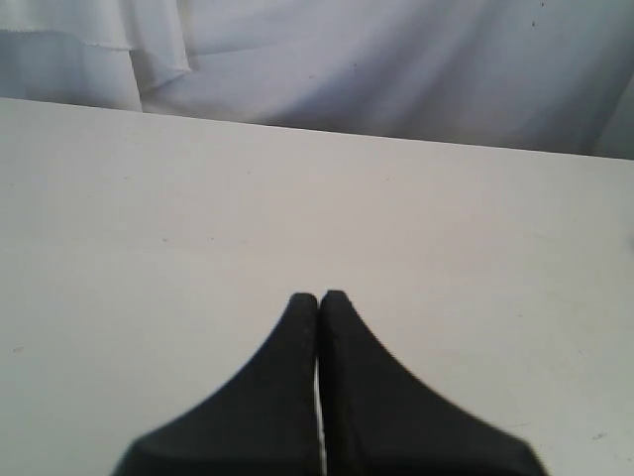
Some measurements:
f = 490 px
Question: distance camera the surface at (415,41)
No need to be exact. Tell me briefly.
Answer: About 0.81 m from the camera.

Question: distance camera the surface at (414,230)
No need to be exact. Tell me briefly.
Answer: About 0.49 m from the camera.

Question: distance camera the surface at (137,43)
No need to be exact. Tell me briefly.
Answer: About 0.79 m from the camera.

